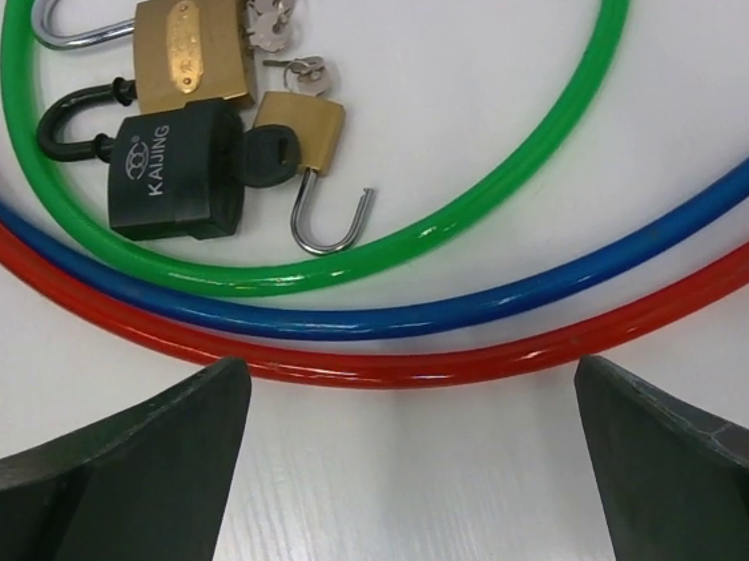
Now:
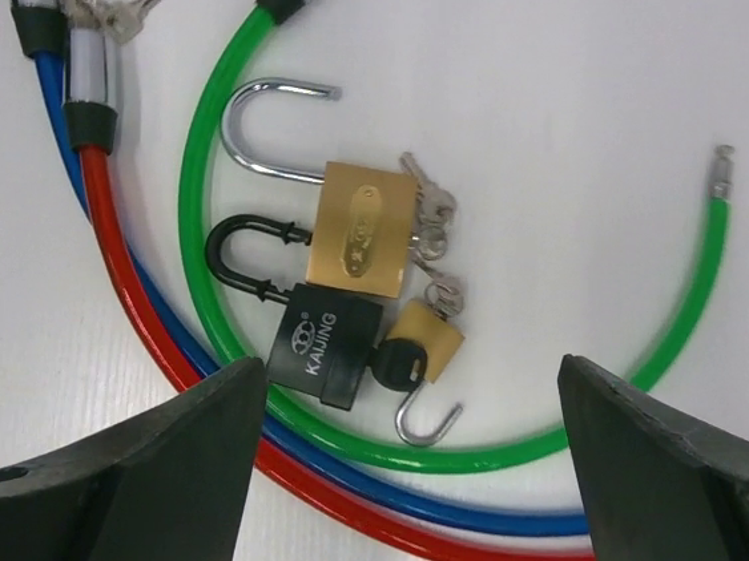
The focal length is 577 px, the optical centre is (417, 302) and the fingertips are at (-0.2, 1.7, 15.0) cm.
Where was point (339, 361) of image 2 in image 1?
[187, 172]
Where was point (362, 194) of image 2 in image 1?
[176, 12]
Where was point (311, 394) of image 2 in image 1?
[176, 232]
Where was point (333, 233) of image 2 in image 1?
[154, 60]
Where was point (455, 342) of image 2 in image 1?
[331, 111]
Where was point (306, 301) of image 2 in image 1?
[137, 128]
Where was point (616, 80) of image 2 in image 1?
out of view
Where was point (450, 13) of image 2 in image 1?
out of view
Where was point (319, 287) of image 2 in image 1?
[154, 115]
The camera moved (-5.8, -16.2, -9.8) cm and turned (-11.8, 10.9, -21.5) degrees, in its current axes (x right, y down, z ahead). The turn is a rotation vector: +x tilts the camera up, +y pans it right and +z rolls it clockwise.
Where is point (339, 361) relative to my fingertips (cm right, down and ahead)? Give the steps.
Same point in image 1: (187, 172)
Lens distortion: small
Corrected for the turn = (187, 172) rotated by (11.8, -10.9, 21.5) degrees = (125, -95)
Disparity in y = -95 − 361 = -456 px
Pixels from centre = -95 − 302 = -397 px
Depth = (focal length × move down − pixels from centre × move ahead) / disparity = (577 × (-16.2) − (-397) × (-9.8)) / (-456) = (-9347.4 − 3890.6) / (-456) = -13238 / (-456) = 29.0 cm
Right of the camera = (x − centre x) × depth / focal length = (339 − 417) × 29.0 / 577 = -3.9 cm
Down from the camera = (y − centre y) × depth / focal length = (361 − 302) × 29.0 / 577 = 3.0 cm
Offset = (right, down, depth) − fingertips = (-3.9, 3.0, 29.0) − (-0.2, 1.7, 15.0) = (-3.7, 1.3, 14.0) cm
Between the fingers? no
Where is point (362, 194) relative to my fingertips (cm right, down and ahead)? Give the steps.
Same point in image 1: (176, 12)
Lens distortion: small
Corrected for the turn = (176, 12) rotated by (11.8, -10.9, 21.5) degrees = (171, -310)
Disparity in y = -310 − 194 = -504 px
Pixels from centre = -310 − 302 = -612 px
Depth = (focal length × move down − pixels from centre × move ahead) / disparity = (577 × (-16.2) − (-612) × (-9.8)) / (-504) = (-9347.4 − 5997.6) / (-504) = -15345 / (-504) = 30.4 cm
Right of the camera = (x − centre x) × depth / focal length = (362 − 417) × 30.4 / 577 = -2.9 cm
Down from the camera = (y − centre y) × depth / focal length = (194 − 302) × 30.4 / 577 = -5.7 cm
Offset = (right, down, depth) − fingertips = (-2.9, -5.7, 30.4) − (-0.2, 1.7, 15.0) = (-2.7, -7.4, 15.4) cm
Between the fingers? no
